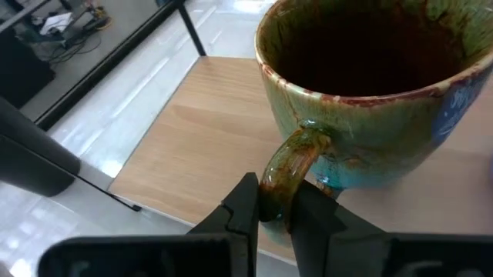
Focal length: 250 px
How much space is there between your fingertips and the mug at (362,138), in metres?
about 0.043 metres
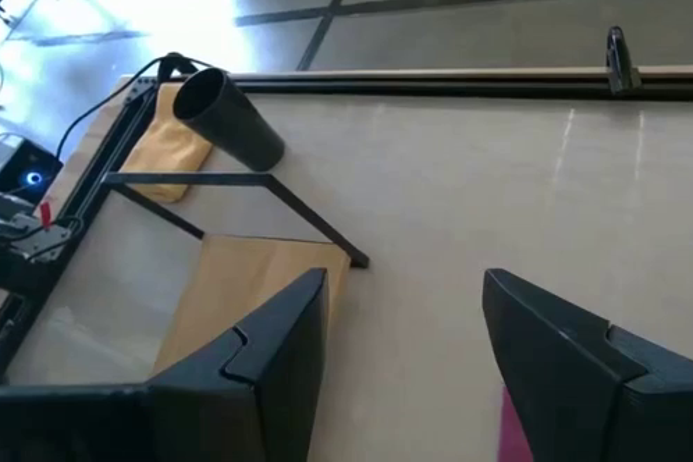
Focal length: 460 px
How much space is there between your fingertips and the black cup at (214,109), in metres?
about 0.445 metres
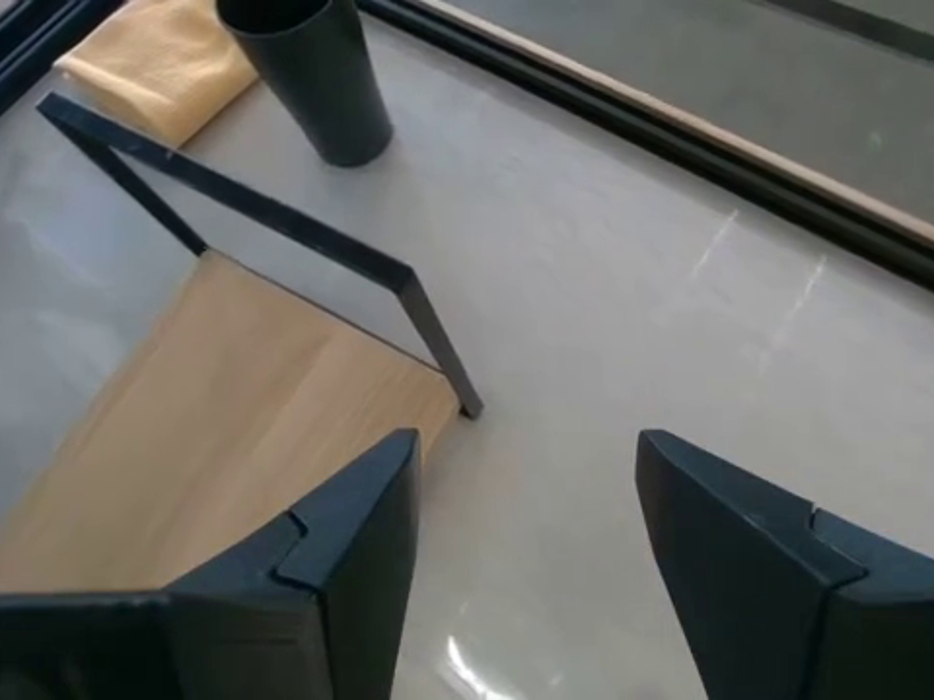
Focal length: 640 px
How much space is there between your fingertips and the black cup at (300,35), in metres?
about 0.325 metres
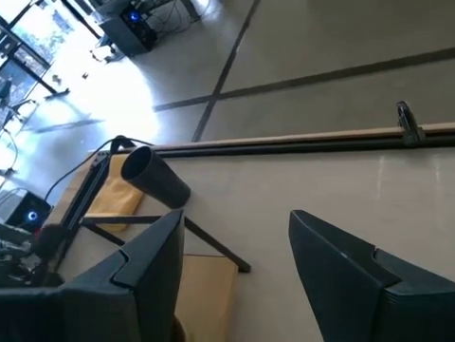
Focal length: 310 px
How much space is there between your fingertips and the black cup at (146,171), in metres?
about 0.448 metres
